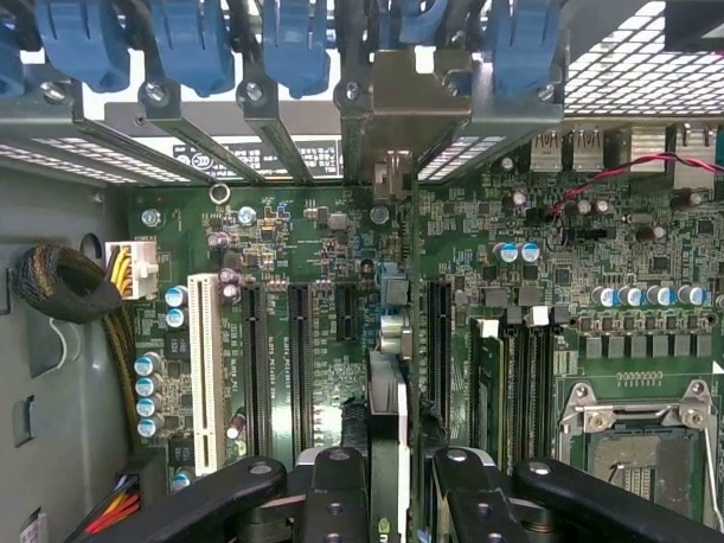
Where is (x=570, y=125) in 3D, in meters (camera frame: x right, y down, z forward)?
(0.081, -0.057, 0.180)

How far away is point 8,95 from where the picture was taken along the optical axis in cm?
9.2

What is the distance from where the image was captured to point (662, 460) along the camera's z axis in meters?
0.216

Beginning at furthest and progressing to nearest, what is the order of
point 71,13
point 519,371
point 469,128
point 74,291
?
point 519,371 > point 74,291 > point 469,128 > point 71,13

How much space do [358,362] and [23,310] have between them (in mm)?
127

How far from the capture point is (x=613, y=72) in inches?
5.02

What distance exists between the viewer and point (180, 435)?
0.207 metres

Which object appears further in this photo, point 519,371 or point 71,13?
point 519,371

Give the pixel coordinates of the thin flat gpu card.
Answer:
[388,400]

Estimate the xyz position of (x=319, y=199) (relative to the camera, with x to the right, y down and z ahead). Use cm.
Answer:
(-1.9, -3.1, 20.6)

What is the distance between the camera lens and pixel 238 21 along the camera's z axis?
88mm

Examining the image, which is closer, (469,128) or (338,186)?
(469,128)

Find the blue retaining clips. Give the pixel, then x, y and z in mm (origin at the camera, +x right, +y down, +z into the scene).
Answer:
(294, 42), at (-12, -41, 84)

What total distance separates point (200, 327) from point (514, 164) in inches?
5.97

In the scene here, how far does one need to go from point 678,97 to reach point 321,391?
17.5 centimetres

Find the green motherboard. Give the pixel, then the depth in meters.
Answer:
(553,256), 0.210 meters

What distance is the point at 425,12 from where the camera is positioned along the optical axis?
0.276ft

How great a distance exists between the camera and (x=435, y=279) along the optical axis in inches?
8.23

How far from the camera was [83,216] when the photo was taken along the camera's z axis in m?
0.181

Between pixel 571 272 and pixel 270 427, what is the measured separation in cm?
15.3
